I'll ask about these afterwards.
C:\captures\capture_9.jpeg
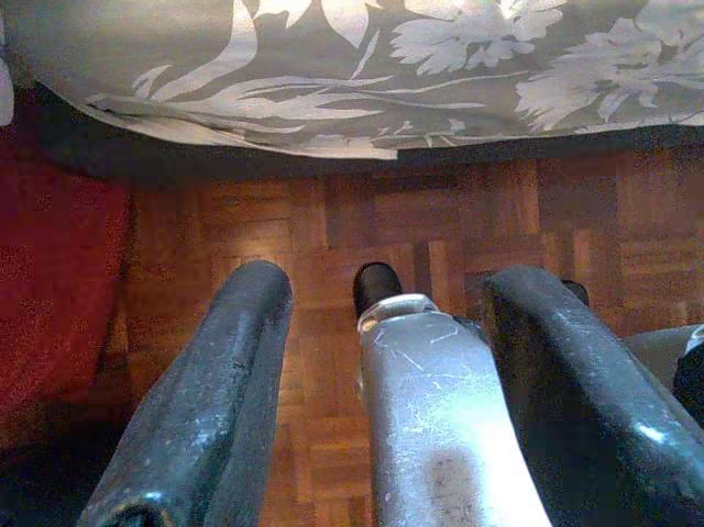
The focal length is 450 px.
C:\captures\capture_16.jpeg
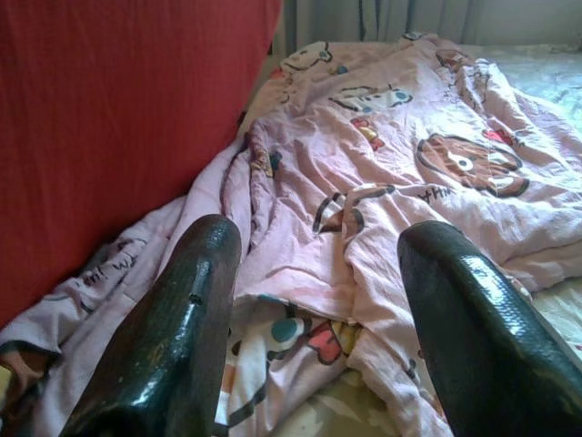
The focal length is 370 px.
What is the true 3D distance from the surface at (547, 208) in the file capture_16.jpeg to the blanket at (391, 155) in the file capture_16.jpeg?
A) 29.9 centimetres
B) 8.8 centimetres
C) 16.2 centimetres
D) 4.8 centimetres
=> A)
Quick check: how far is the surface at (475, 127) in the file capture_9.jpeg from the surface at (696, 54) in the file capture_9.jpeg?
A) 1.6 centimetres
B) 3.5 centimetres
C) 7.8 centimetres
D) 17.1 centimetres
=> D)
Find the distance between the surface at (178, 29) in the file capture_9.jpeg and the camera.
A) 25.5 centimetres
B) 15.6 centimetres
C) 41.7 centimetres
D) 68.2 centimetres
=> A)
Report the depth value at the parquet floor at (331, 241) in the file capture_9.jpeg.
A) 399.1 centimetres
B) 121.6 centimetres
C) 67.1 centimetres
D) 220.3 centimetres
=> C)
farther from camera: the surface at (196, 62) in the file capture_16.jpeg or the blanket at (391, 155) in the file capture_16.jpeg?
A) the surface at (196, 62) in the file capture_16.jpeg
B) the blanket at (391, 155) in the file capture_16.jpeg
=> B)
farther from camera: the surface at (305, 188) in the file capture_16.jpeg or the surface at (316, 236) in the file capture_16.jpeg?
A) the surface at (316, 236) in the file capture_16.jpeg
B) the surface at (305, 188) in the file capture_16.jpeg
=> B)
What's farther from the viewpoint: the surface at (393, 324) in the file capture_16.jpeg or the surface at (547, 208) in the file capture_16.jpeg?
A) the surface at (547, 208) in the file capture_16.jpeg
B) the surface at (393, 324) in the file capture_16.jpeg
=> A)
